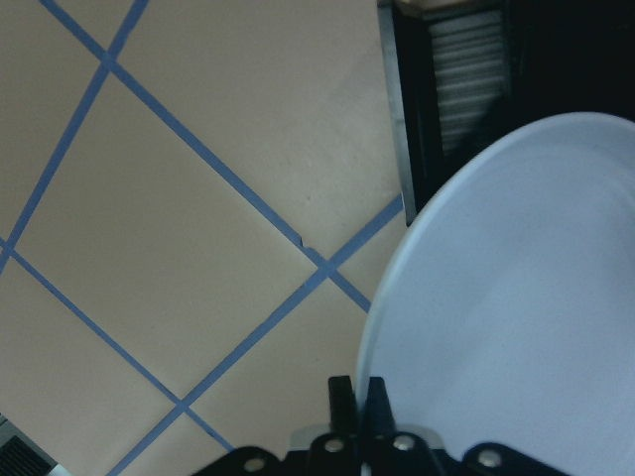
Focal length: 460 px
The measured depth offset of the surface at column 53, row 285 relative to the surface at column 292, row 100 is 14.5 centimetres.
